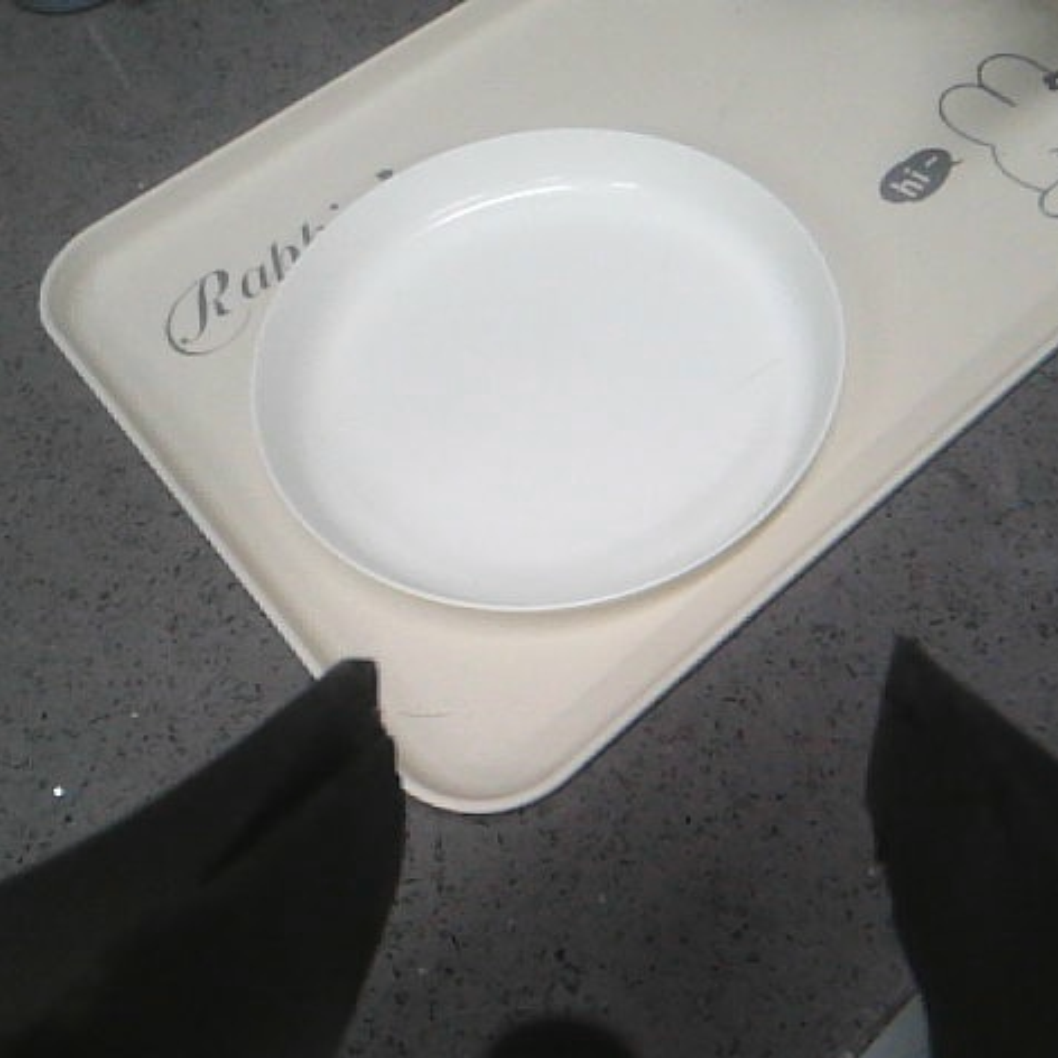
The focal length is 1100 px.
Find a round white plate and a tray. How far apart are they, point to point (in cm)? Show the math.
Round white plate: pixel (550, 364), depth: about 35.8 cm
Tray: pixel (985, 162), depth: about 38.9 cm
Gap in the image plane: about 16.8 cm
Depth gap = 38.9 - 35.8 = 3.1 cm
Straight-line distance = sqrt(gap in the image plane^2 + depth gap^2) = sqrt(16.8^2 + 3.1^2) = 17.1 cm
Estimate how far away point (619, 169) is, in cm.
38.9
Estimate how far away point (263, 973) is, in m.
0.083
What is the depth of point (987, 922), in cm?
9.0
